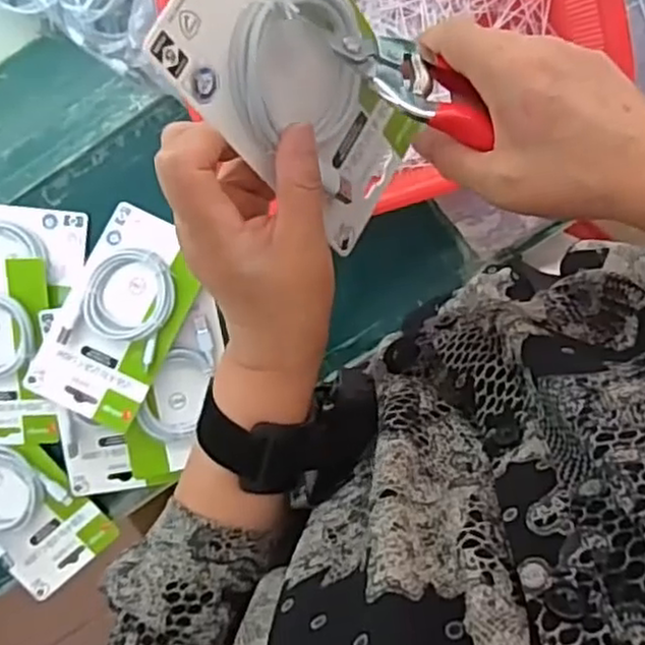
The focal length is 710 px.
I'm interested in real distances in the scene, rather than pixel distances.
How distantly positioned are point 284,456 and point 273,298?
8.0 centimetres

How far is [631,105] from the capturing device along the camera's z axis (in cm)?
28.0

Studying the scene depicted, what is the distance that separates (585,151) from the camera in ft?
0.91

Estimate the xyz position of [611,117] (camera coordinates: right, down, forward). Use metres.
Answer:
(0.120, -0.085, 0.275)

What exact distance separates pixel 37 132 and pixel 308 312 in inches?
17.23

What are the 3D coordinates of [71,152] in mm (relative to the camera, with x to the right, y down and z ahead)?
(-226, -160, 655)

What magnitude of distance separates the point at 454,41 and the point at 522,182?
75 millimetres

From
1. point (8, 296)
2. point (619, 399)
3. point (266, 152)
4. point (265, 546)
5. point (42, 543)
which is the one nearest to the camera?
point (619, 399)

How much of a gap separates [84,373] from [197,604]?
34.9 cm

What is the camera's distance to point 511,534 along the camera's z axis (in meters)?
0.24

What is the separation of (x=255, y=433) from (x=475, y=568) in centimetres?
14.3

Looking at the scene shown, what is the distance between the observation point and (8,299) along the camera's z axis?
2.164 ft

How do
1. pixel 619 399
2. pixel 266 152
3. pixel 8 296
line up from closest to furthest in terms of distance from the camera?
pixel 619 399, pixel 266 152, pixel 8 296

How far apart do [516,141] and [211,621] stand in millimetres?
258

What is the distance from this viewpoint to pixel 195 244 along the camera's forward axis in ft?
1.01

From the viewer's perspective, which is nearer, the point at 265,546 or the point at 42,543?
the point at 265,546

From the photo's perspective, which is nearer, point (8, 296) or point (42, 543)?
point (8, 296)

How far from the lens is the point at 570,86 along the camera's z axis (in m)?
0.28

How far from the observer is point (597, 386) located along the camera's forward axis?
0.27m

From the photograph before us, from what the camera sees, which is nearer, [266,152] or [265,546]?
[266,152]

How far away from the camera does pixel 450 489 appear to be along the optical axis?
28.9 centimetres

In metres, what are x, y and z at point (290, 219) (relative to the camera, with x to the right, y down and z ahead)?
(-0.013, -0.048, 0.319)

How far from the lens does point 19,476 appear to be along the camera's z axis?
0.72 metres
